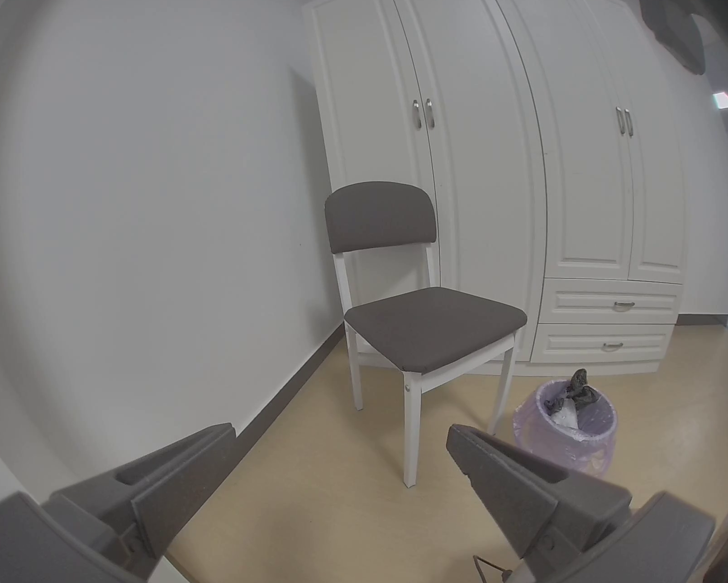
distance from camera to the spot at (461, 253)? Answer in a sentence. From the viewpoint of this photo, the spot at (461, 253) is 85.0 cm away.
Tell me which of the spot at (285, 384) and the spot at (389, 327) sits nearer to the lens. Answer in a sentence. Weighing the spot at (285, 384) against the spot at (389, 327) for camera distance, the nearer is the spot at (389, 327).
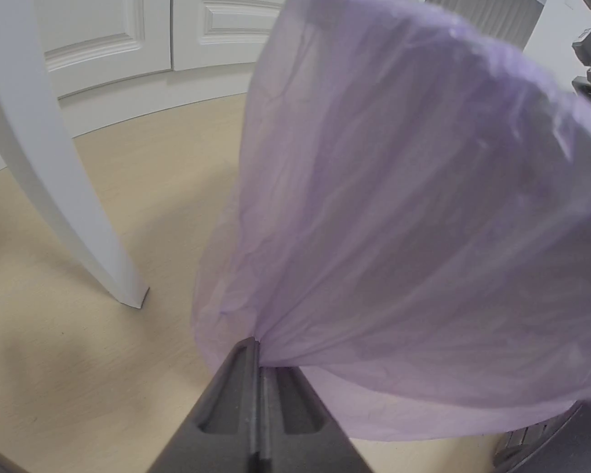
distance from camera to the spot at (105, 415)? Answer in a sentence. From the viewpoint of this photo, the spot at (105, 415) is 13.2 cm away.
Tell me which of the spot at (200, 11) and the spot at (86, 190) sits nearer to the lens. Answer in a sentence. Weighing the spot at (200, 11) against the spot at (86, 190) for camera distance, the nearer is the spot at (86, 190).
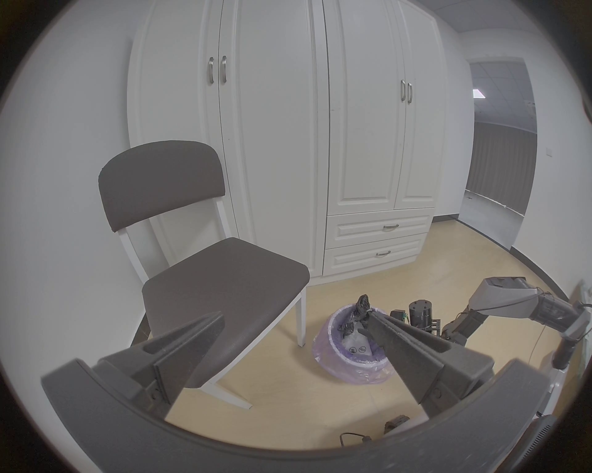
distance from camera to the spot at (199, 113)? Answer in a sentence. From the viewpoint of this photo, the spot at (199, 113) is 42.2 cm away.
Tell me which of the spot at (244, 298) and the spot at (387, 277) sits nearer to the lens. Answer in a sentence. Weighing the spot at (244, 298) against the spot at (387, 277) for camera distance, the nearer is the spot at (244, 298).
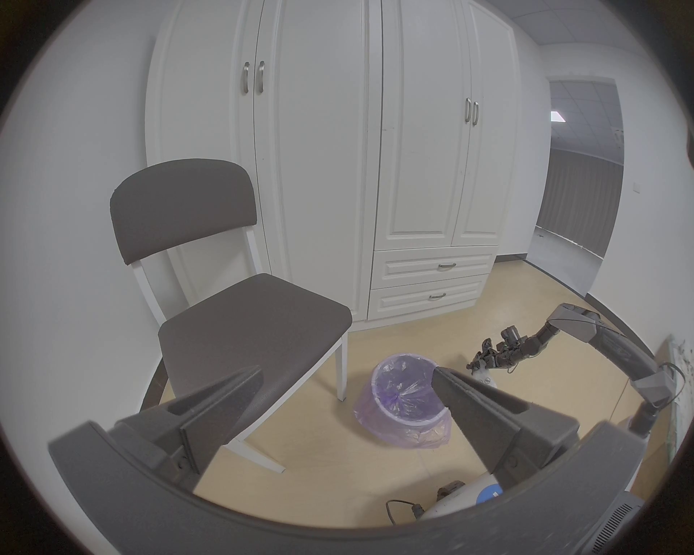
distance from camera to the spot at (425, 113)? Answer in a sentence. From the viewpoint of this photo, the spot at (425, 113) is 50.2 cm away.
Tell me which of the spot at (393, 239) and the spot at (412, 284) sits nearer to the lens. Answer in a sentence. Weighing the spot at (393, 239) against the spot at (412, 284) for camera distance, the nearer is the spot at (393, 239).
